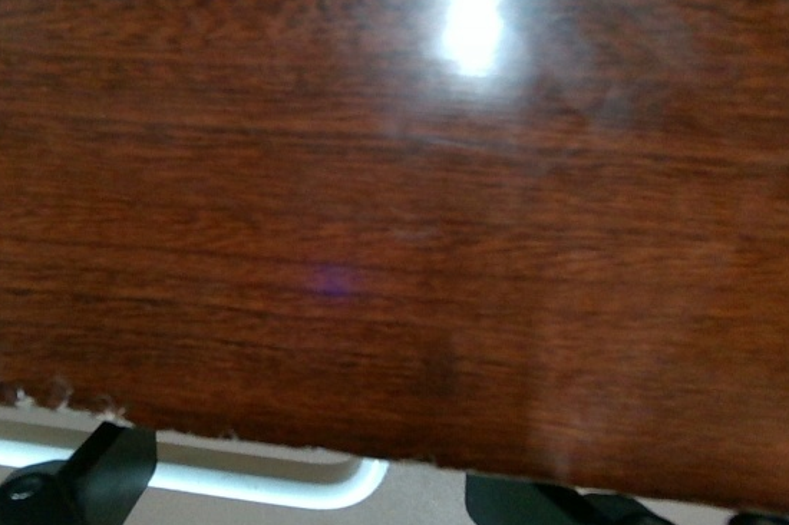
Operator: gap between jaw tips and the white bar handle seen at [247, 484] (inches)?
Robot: Around 1.0 in.
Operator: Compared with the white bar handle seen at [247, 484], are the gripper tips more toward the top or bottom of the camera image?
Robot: Top.
